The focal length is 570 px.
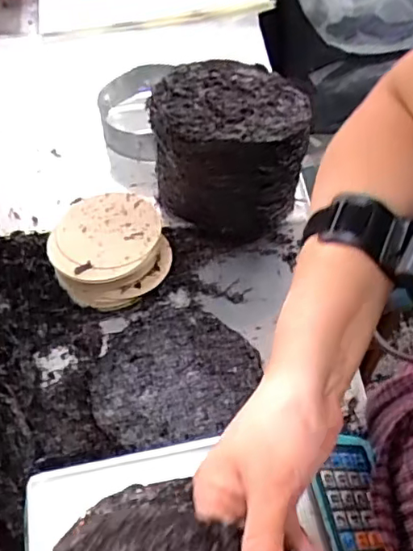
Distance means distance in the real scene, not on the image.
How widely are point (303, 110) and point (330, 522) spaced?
1.677 feet

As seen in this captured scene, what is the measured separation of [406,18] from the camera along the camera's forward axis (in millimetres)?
1653

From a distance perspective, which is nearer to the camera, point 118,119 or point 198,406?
point 198,406

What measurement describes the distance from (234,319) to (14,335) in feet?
0.954

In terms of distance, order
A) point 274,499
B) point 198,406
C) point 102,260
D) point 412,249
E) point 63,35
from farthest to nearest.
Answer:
point 63,35, point 102,260, point 198,406, point 412,249, point 274,499

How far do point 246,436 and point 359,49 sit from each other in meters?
1.587

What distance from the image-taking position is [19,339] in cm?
73.3

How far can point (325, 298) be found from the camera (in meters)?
0.336

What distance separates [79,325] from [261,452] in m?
0.511

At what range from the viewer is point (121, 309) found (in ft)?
2.551

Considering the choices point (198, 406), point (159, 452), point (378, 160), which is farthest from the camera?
point (198, 406)

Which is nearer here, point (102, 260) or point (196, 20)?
point (102, 260)

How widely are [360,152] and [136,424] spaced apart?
422 mm

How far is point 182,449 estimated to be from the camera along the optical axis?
0.491 metres

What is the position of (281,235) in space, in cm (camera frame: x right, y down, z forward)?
(11.4, -6.0, 86.3)

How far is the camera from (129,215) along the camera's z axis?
80.2 cm

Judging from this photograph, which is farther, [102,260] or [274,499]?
[102,260]

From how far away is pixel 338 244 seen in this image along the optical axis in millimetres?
352

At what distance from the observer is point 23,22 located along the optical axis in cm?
124.3

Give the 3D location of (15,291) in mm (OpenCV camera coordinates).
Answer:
(-266, 23, 791)

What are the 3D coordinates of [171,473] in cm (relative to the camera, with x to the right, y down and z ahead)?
(-3.1, 17.4, 49.0)

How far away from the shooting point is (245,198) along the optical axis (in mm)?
756

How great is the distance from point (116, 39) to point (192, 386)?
0.908 metres
